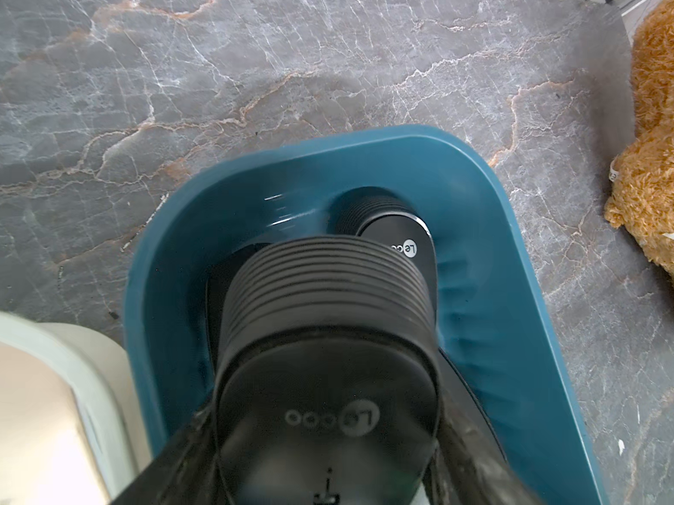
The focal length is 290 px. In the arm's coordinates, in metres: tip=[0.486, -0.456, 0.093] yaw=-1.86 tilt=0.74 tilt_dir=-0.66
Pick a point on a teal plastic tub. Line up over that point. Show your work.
Teal plastic tub: pixel (263, 198)
Going straight down, the gripper lands at: (286, 359)
Offset right in the image ≈ -0.021 m
Offset up in the image ≈ 0.071 m
Image right, in the arm's axes = (cos(yaw), sin(yaw)) = (cos(-1.86), sin(-1.86)) = (-0.285, -0.958)
Image up, in the arm's axes = (-sin(yaw), cos(yaw)) = (0.958, -0.285)
Move = offset right × image right + offset up × image up = -0.021 × (-0.285, -0.958) + 0.071 × (0.958, -0.285) = (0.074, 0.000) m
New position = tip + move = (0.486, -0.456) + (0.074, 0.000) = (0.560, -0.456) m
Distance to move = √(0.074² + 0.000²) = 0.074 m
Lined up to begin with (within 0.02 m)? 0.074 ≥ 0.02, so no
